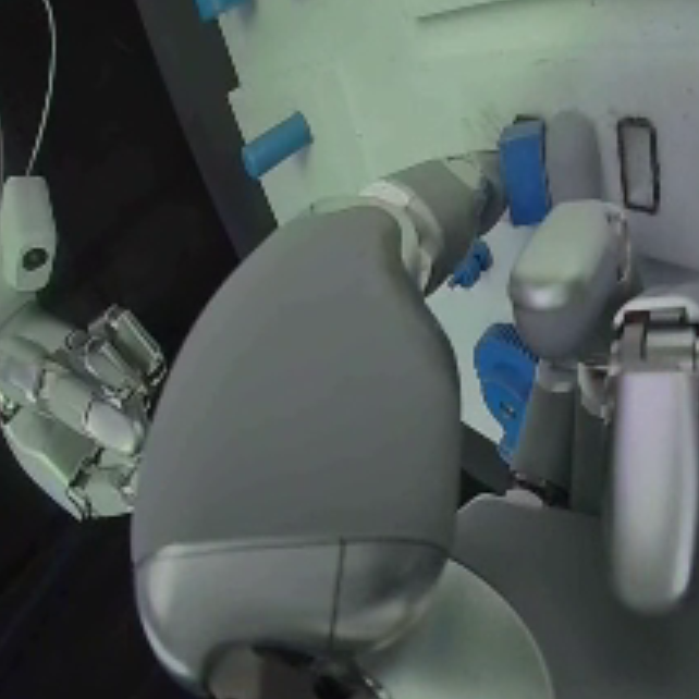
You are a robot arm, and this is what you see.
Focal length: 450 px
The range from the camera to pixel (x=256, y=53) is 269 millimetres.
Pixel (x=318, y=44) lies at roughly 206 millimetres from the camera.
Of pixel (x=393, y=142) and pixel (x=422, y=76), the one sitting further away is pixel (x=393, y=142).
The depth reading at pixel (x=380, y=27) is 163 millimetres.
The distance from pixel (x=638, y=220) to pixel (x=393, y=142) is 120 millimetres.
